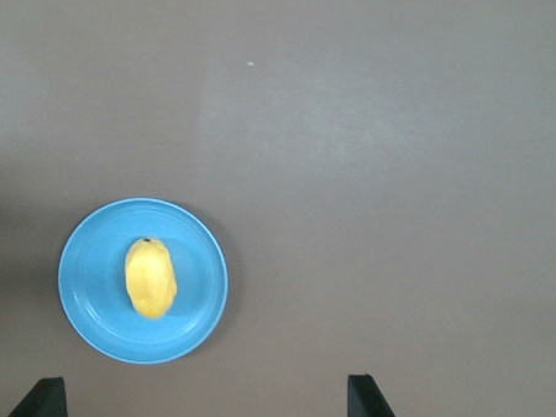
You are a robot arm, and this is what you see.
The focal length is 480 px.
To push the potato off the farther of the photo's left and right edges, which side of it do I poke, right or left?
(A) right
(B) left
(B)

If the gripper slid straight sideways into the potato, which side of the potato, as the camera sees it, would take the hit, left or right?
(A) right
(B) left
(A)

